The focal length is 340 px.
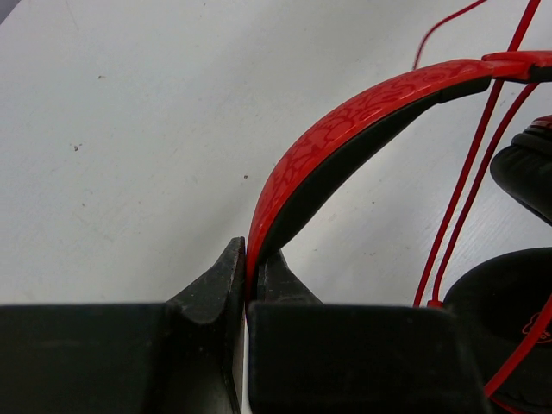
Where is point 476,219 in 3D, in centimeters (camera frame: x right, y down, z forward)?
(19.9, 0.9, 32.3)

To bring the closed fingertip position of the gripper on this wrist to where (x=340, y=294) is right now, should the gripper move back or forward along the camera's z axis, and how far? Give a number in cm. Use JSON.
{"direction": "forward", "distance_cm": 18.7}

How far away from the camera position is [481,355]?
0.485 ft

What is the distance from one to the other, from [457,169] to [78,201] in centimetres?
41.3

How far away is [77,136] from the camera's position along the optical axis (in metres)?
0.40

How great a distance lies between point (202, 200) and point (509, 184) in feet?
0.96

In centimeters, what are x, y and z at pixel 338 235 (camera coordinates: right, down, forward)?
(7.0, 2.6, 34.2)

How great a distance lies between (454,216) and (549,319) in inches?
7.81

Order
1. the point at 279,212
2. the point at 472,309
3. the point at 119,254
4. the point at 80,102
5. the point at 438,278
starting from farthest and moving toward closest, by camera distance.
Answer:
the point at 80,102 > the point at 119,254 > the point at 438,278 > the point at 472,309 > the point at 279,212

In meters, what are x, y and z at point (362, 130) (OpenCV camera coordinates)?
(0.026, -0.022, 0.095)

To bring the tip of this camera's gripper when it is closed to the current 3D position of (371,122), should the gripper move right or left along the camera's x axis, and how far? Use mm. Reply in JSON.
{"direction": "right", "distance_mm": 34}

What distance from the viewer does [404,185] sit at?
0.34m

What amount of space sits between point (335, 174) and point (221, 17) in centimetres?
36.2

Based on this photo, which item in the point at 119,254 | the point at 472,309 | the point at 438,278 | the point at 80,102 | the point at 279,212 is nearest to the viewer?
the point at 279,212

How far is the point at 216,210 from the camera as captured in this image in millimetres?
365

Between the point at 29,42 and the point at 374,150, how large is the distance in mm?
504

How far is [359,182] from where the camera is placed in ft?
1.13

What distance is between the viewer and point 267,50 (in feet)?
1.23

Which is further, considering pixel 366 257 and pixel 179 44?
pixel 179 44

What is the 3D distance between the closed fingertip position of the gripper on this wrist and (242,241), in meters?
0.01

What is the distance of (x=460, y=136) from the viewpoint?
332 millimetres

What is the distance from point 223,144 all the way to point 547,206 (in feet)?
1.00

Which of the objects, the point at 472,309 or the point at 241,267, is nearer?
the point at 241,267

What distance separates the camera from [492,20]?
0.34 metres

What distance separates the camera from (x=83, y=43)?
16.21 inches

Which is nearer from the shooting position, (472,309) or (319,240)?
(472,309)

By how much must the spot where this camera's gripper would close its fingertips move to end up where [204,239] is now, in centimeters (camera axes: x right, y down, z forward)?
(-6.4, 1.4, 21.4)
